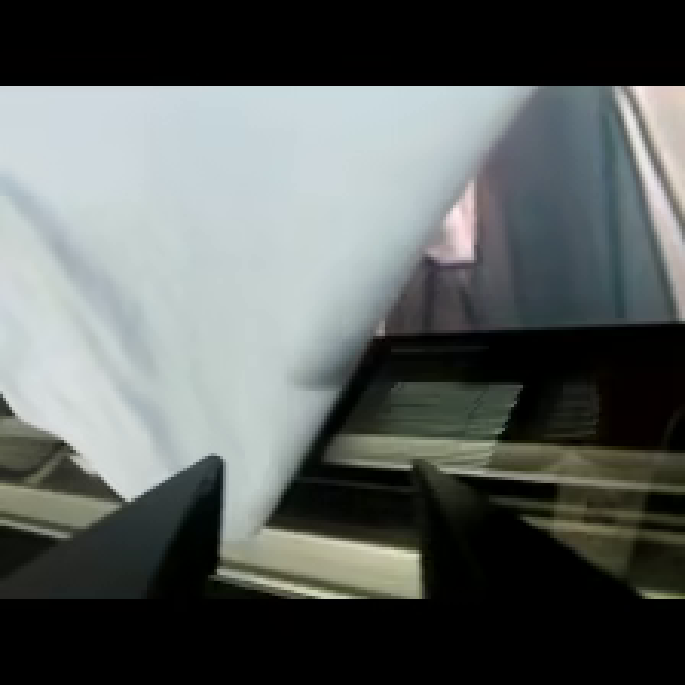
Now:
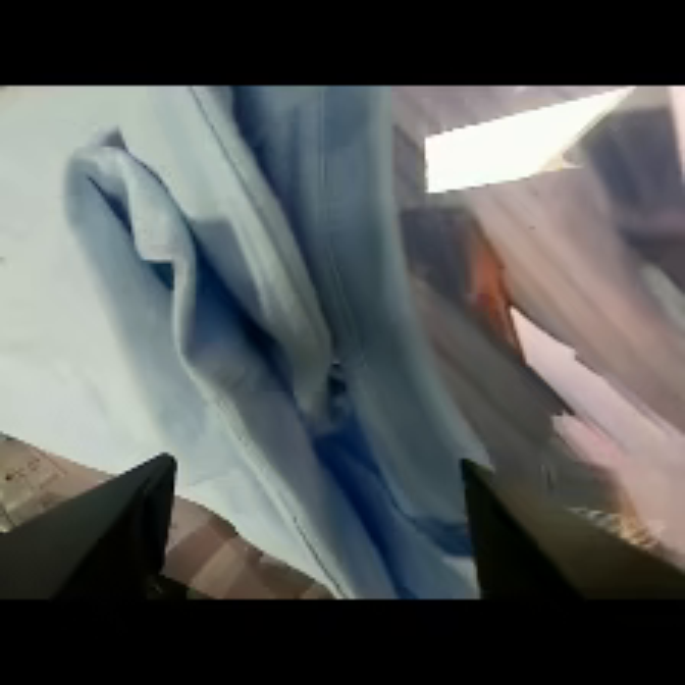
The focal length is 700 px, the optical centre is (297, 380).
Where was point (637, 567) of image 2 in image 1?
on the gripper
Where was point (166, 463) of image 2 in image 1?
on the gripper
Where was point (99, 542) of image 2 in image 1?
on the gripper
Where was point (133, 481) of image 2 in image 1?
on the gripper
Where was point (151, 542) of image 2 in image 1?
on the gripper
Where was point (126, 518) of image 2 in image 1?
on the gripper
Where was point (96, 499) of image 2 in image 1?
on the gripper
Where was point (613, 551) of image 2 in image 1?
on the gripper
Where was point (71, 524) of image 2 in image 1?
on the gripper
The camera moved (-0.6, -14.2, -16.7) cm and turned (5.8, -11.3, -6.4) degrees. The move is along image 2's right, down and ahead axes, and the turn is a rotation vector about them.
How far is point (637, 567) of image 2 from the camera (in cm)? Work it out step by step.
Same point in image 1: it moves with the camera, so can't triangulate
Depth by eye ≈ 10.8 cm
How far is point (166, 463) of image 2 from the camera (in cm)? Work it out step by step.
Same point in image 1: it moves with the camera, so can't triangulate
Depth by eye ≈ 16.0 cm
